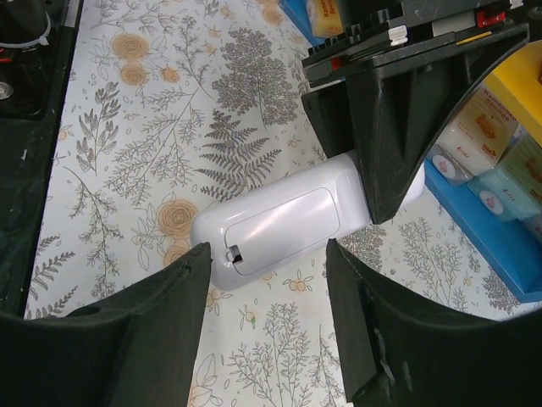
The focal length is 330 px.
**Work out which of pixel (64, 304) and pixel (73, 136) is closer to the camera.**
pixel (64, 304)

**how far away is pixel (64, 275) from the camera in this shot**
27.1 centimetres

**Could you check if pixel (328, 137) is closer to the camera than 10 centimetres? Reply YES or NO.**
NO

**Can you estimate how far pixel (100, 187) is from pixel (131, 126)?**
7.4 centimetres

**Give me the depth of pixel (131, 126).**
33.9 centimetres

